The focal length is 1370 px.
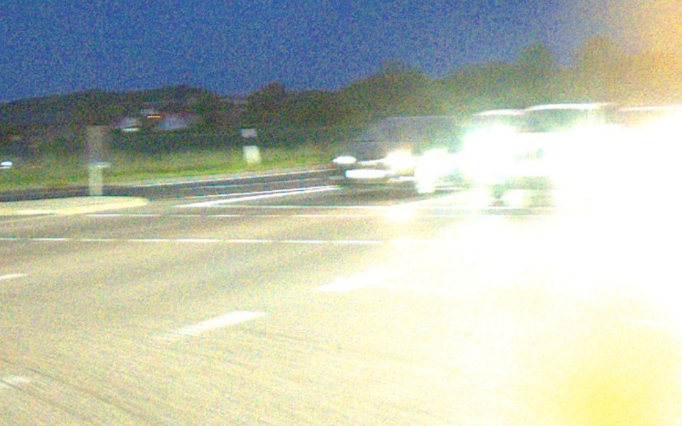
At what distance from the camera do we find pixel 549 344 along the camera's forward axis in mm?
9366

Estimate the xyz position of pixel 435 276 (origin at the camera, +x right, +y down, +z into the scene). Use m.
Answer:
(0.90, 0.58, 13.37)

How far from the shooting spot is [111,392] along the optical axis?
26.4 ft

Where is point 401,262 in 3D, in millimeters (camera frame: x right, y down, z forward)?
(630, 494, 14599)

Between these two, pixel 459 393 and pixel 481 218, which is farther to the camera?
pixel 481 218

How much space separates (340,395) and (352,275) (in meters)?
5.81

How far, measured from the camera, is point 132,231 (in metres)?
19.0

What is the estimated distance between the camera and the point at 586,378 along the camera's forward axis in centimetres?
817

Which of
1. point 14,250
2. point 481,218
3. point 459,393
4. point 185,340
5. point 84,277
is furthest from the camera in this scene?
point 481,218

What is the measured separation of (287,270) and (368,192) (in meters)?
13.1

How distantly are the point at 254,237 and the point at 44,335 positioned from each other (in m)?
7.73

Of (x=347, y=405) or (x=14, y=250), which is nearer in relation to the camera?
(x=347, y=405)

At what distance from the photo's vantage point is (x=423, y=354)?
9.12 m

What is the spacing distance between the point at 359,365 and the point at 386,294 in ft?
11.1

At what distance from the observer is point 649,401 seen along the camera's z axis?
24.6 feet

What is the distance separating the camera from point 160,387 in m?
8.12

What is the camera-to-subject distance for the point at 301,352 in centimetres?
915

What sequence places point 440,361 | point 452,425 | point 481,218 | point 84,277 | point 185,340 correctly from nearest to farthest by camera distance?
1. point 452,425
2. point 440,361
3. point 185,340
4. point 84,277
5. point 481,218

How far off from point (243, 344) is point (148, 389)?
158cm

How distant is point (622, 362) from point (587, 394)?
1.10 m

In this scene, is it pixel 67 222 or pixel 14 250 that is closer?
pixel 14 250

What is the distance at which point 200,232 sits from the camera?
61.4 feet

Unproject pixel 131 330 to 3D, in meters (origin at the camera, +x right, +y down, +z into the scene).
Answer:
(-1.60, 0.85, 10.43)
